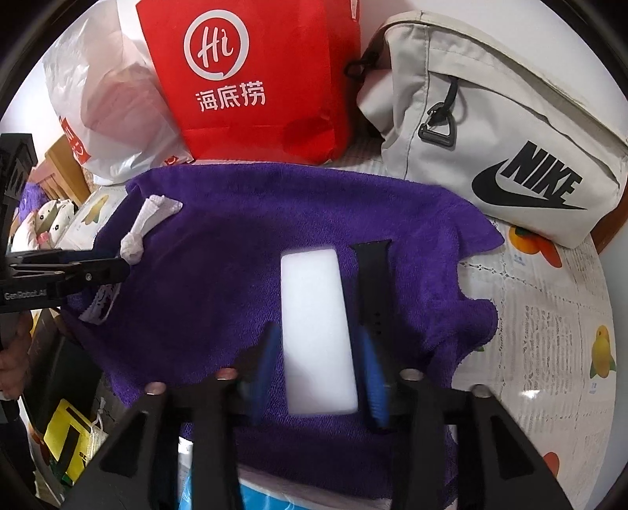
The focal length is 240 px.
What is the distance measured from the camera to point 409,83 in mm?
157

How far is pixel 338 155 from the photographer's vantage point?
0.813 feet

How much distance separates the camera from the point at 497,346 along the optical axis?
0.458 feet

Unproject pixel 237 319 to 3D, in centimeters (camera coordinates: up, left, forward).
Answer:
(-3.7, 5.8, 16.0)

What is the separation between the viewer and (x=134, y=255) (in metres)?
0.187

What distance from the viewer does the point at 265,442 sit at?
0.114m

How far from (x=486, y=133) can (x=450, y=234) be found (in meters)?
0.098

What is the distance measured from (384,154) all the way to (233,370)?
244 mm

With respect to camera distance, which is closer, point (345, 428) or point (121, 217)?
point (345, 428)

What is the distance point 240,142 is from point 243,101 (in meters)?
0.057

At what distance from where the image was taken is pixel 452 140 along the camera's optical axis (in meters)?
0.159

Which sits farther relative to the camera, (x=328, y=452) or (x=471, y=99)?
(x=471, y=99)

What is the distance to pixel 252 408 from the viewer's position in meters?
0.063

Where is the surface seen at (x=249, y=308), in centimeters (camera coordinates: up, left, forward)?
(-3.0, 4.9, 16.5)

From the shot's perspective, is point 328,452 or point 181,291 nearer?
point 328,452

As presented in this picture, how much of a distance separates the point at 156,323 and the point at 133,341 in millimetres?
29

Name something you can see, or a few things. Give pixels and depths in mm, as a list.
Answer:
- white foam block [317, 306]: 107 mm
- black watch strap [371, 282]: 166 mm
- beige Nike bag [490, 137]: 139 mm
- towel [196, 274]: 183 mm

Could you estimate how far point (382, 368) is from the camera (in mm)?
80
